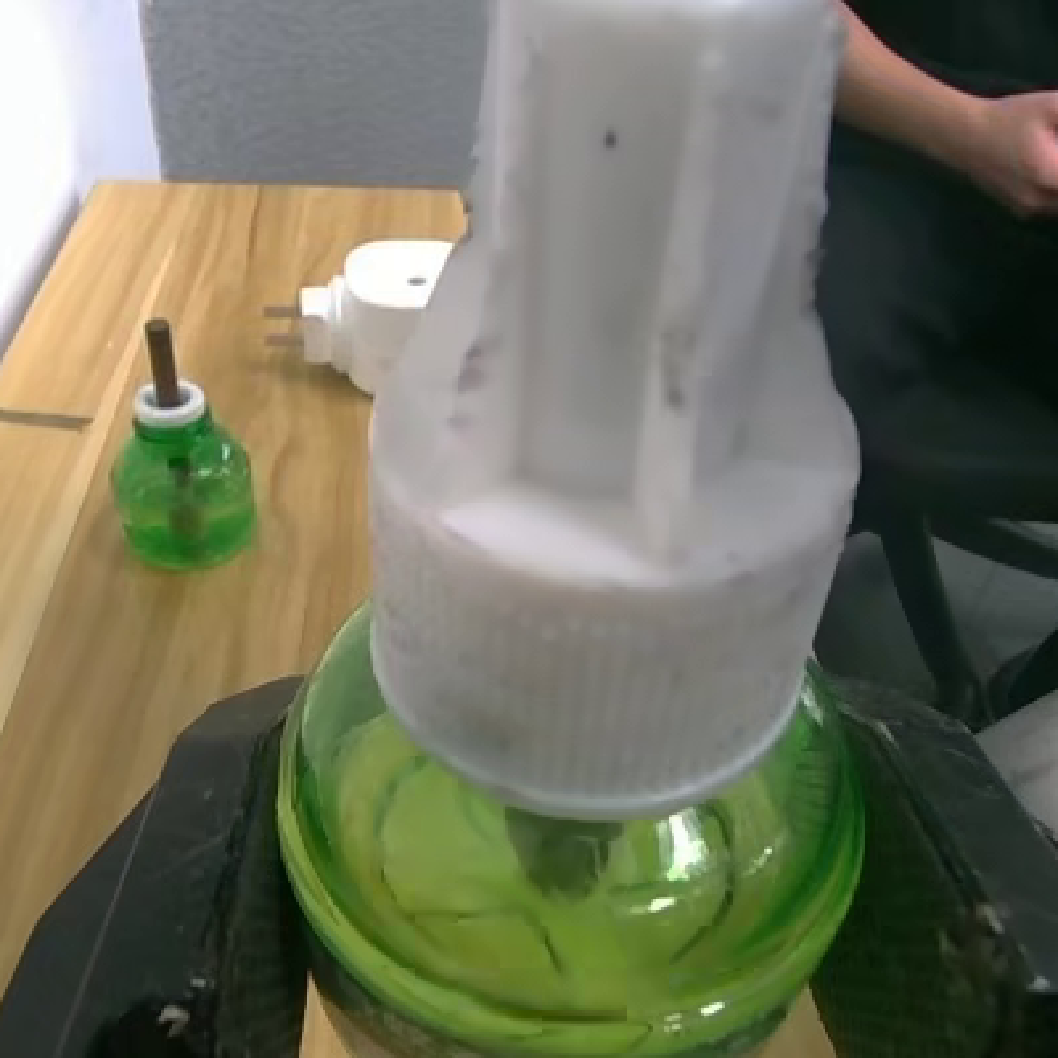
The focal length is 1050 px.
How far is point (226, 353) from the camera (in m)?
0.415
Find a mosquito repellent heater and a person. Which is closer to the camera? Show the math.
Mosquito repellent heater: pixel (392, 297), depth ≈ 36.9 cm
Person: pixel (1038, 154), depth ≈ 74.7 cm
Comparison: 36.9 < 74.7
Closer: mosquito repellent heater
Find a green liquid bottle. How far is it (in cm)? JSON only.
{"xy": [564, 895], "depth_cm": 6.3}
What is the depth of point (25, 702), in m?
0.291
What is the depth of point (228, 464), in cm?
32.2
